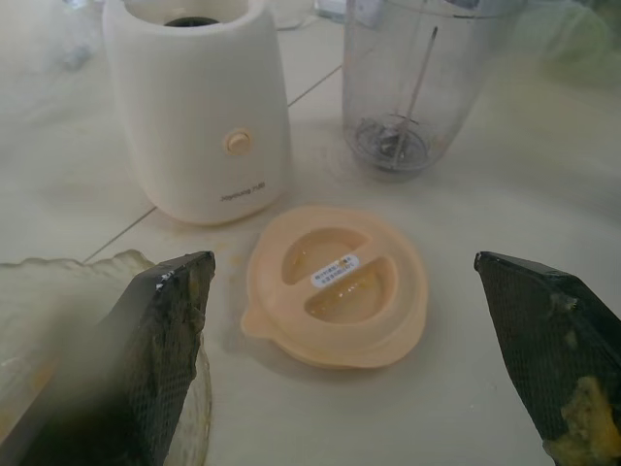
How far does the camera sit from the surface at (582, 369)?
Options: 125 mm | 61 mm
61 mm
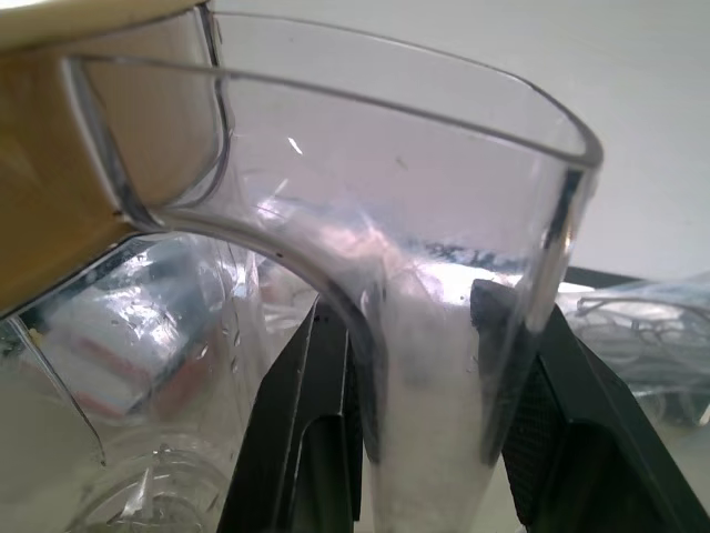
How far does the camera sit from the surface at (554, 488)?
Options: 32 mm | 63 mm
63 mm
